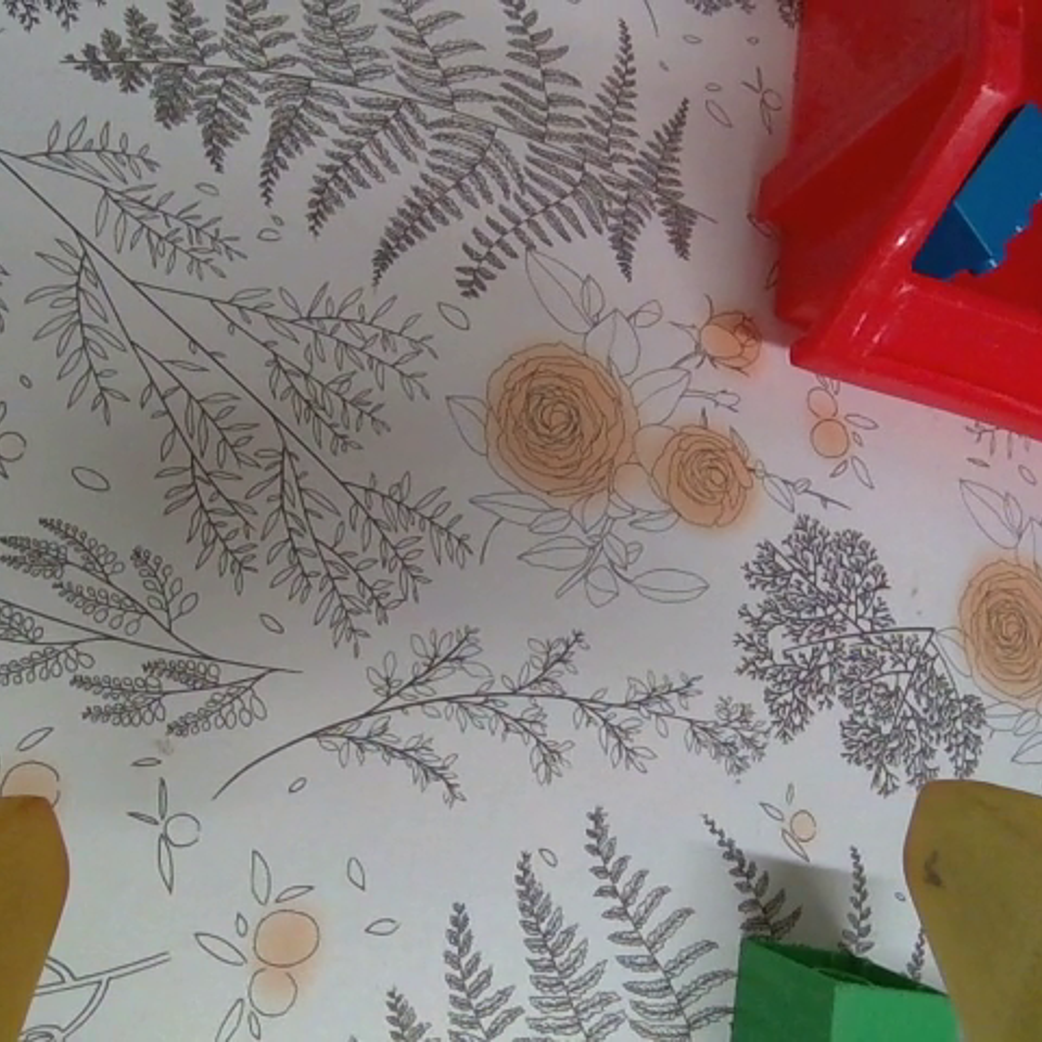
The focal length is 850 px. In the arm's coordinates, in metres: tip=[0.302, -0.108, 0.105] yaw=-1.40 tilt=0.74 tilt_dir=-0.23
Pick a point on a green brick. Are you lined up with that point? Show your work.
Green brick: at (799, 993)
Spot straight below the gripper: (339, 776)
Gap right in the image ~ 0.093 m
Gap up in the image ~ -0.047 m
Image right, in the arm's axes = (cos(yaw), sin(yaw)) = (cos(-1.40), sin(-1.40)) = (0.170, -0.985)
Image up, in the arm's axes = (-sin(yaw), cos(yaw)) = (0.985, 0.170)
Move = gap right * image right + gap up * image up = 0.093 * (0.170, -0.985) + (-0.047) * (0.985, 0.170) = (-0.030, -0.100) m
New position = tip + move = (0.302, -0.108) + (-0.030, -0.100) = (0.272, -0.208) m
Length of the move = sqrt((-0.030)**2 + (-0.100)**2) = 0.104 m
Lined up (within 0.02 m)? 0.104 >= 0.02, so no
